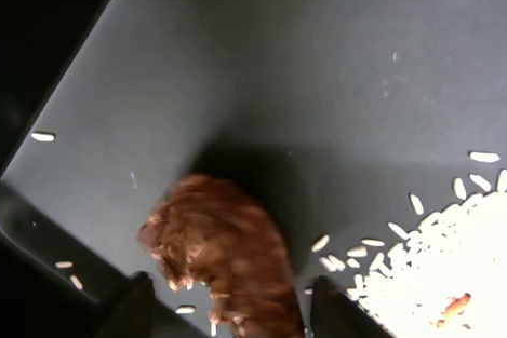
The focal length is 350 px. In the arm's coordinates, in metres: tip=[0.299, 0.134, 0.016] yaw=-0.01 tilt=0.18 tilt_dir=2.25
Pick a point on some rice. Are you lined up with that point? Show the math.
Rice: pixel (503, 240)
Going straight down, the gripper lands at: (230, 290)
Offset right in the picture ≈ 0.077 m
Offset up in the picture ≈ 0.012 m
Picture right, in the arm's axes = (cos(yaw), sin(yaw)) = (cos(-0.01), sin(-0.01)) = (1.000, -0.010)
Picture up, in the arm's axes = (-sin(yaw), cos(yaw)) = (0.010, 1.000)
Move = offset right · picture right + offset up · picture up = 0.077 · (1.000, -0.010) + 0.012 · (0.010, 1.000) = (0.077, 0.011) m
Target = tip + move = (0.299, 0.134) + (0.077, 0.011) = (0.376, 0.145) m
Length of the move = √(0.077² + 0.011²) = 0.078 m
Lined up (within 0.02 m)? 0.078 ≥ 0.02, so no
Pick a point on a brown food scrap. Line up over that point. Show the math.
Brown food scrap: pixel (215, 254)
Going straight down, the gripper lands at: (230, 290)
Offset right in the picture ≈ -0.003 m
Offset up in the picture ≈ 0.013 m
Picture right, in the arm's axes = (cos(yaw), sin(yaw)) = (cos(-0.01), sin(-0.01)) = (1.000, -0.010)
Picture up, in the arm's axes = (-sin(yaw), cos(yaw)) = (0.010, 1.000)
Move = offset right · picture right + offset up · picture up = -0.003 · (1.000, -0.010) + 0.013 · (0.010, 1.000) = (-0.003, 0.013) m
Target = tip + move = (0.299, 0.134) + (-0.003, 0.013) = (0.296, 0.147) m
Length of the move = √((-0.003)² + 0.013²) = 0.013 m
Already lined up (within 0.02 m)? 0.013 < 0.02, so yes
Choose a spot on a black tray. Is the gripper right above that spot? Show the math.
Black tray: pixel (341, 90)
Going straight down, the gripper lands at: (230, 290)
Offset right in the picture ≈ 0.027 m
Offset up in the picture ≈ 0.052 m
Picture right, in the arm's axes = (cos(yaw), sin(yaw)) = (cos(-0.01), sin(-0.01)) = (1.000, -0.010)
Picture up, in the arm's axes = (-sin(yaw), cos(yaw)) = (0.010, 1.000)
Move = offset right · picture right + offset up · picture up = 0.027 · (1.000, -0.010) + 0.052 · (0.010, 1.000) = (0.028, 0.052) m
Target = tip + move = (0.299, 0.134) + (0.028, 0.052) = (0.327, 0.186) m
Length of the move = √(0.028² + 0.052²) = 0.059 m
Lined up (within 0.02 m)? 0.059 ≥ 0.02, so no
